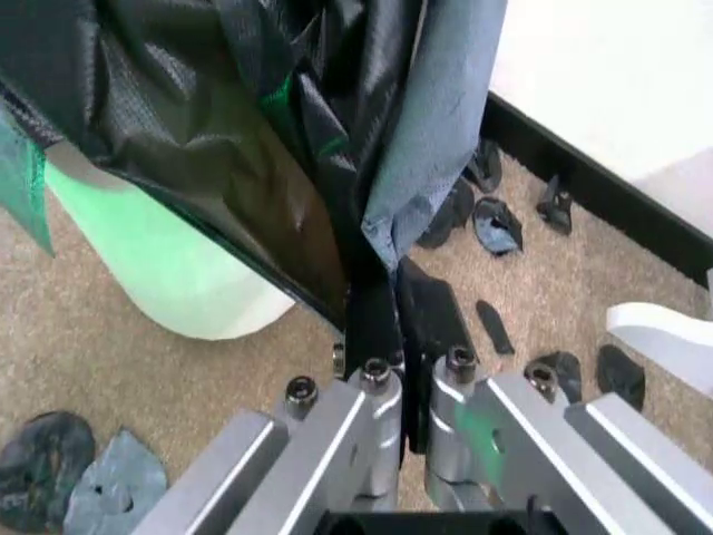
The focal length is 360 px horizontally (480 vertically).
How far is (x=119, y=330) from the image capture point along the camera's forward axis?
1.009 feet

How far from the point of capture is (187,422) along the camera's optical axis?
11.62 inches

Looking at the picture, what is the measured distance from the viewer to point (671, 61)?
0.36m

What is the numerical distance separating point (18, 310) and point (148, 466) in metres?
0.15

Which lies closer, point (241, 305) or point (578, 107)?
point (241, 305)

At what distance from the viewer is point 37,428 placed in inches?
10.63

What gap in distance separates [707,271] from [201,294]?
634mm

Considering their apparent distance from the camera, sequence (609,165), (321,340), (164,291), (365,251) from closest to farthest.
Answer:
(365,251)
(164,291)
(321,340)
(609,165)

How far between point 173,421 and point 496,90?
0.46 meters

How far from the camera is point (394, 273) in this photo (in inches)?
4.75

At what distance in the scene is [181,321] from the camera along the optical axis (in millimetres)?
277

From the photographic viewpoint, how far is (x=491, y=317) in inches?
15.56

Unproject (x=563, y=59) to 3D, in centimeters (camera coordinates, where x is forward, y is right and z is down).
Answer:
(40.0, 23.6, -17.6)

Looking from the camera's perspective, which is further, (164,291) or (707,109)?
(707,109)

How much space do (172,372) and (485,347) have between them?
0.30 meters

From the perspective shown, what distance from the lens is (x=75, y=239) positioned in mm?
323

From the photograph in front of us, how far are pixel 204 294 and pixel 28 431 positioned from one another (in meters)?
0.17

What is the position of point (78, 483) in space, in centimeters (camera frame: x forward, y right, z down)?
(25.9, -19.8, 11.6)

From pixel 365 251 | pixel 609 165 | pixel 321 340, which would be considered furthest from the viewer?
pixel 609 165

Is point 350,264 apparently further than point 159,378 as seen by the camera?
No

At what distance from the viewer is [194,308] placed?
257 mm

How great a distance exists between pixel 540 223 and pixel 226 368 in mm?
402

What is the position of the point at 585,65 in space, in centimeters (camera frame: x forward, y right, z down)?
(39.4, 25.7, -16.9)
